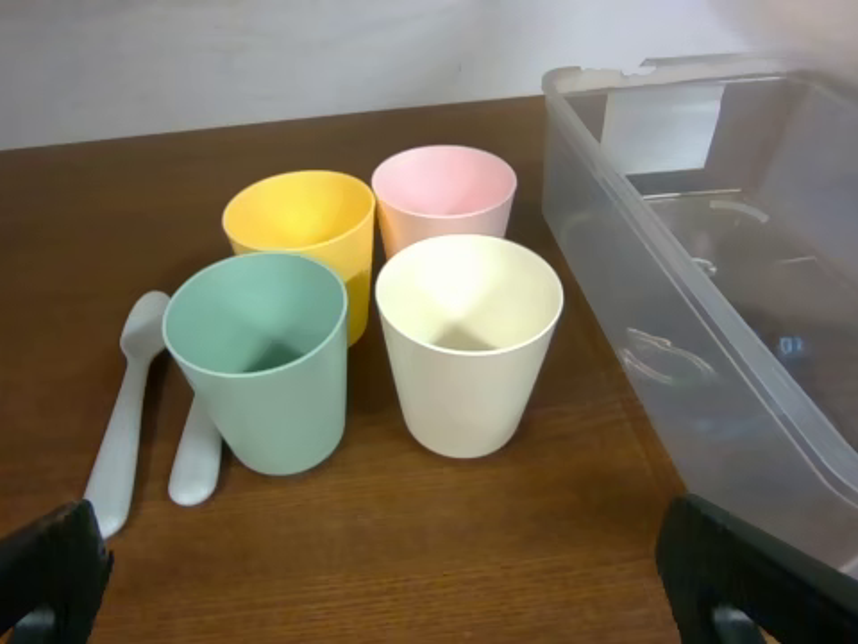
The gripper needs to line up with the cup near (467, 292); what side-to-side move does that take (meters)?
Right 0.038 m
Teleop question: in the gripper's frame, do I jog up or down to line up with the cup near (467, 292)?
Down
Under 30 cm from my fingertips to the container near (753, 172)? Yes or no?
No
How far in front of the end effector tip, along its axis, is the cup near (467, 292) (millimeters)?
About 185 mm
